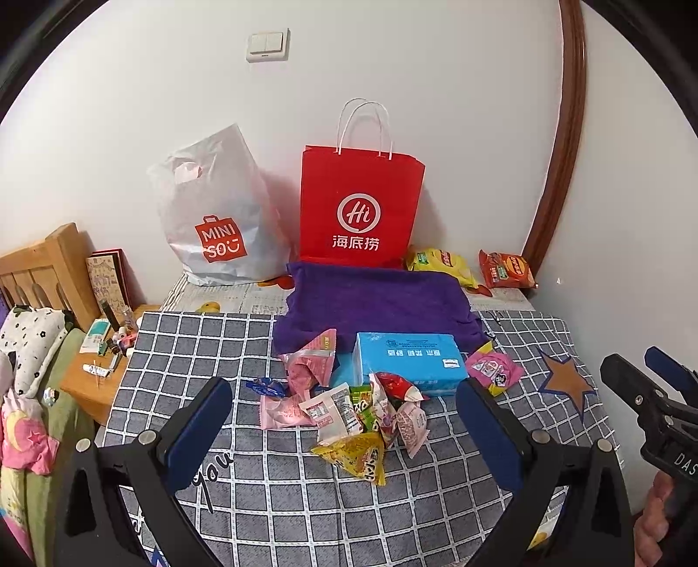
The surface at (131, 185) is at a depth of 0.486 m.
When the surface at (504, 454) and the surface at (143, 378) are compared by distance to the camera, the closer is the surface at (504, 454).
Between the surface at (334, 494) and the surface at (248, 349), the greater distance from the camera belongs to the surface at (248, 349).
